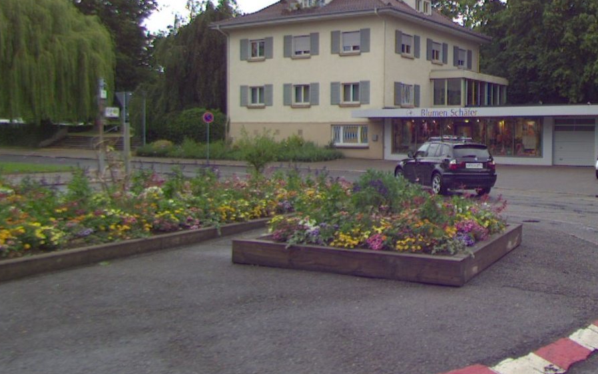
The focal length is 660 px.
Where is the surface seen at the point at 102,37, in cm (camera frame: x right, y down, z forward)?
(-1795, -1358, 6574)

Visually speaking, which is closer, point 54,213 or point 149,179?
point 54,213

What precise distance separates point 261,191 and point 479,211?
4024 mm

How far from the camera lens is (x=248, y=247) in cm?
707

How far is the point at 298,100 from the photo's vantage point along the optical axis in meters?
44.6

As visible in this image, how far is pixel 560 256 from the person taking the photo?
7200mm

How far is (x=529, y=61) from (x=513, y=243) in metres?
42.4

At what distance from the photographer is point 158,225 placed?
27.4ft

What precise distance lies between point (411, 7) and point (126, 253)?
38.6 metres

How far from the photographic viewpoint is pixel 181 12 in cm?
5384

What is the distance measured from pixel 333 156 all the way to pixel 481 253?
32.3m

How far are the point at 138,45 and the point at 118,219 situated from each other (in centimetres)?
7559

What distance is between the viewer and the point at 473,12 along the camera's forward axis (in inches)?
2165

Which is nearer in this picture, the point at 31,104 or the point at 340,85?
the point at 340,85

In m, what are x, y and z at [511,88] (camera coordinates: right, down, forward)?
(17.18, -7.67, 50.95)

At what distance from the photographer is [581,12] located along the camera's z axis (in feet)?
144

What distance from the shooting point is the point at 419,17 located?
1678 inches

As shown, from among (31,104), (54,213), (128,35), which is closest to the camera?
(54,213)

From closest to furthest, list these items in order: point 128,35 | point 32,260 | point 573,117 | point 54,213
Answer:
point 32,260 < point 54,213 < point 573,117 < point 128,35

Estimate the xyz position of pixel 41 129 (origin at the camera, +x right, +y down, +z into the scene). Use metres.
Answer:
(-22.55, -5.18, 64.71)

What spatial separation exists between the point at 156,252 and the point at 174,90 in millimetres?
45449

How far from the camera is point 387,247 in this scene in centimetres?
646

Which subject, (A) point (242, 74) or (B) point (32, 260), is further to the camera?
(A) point (242, 74)
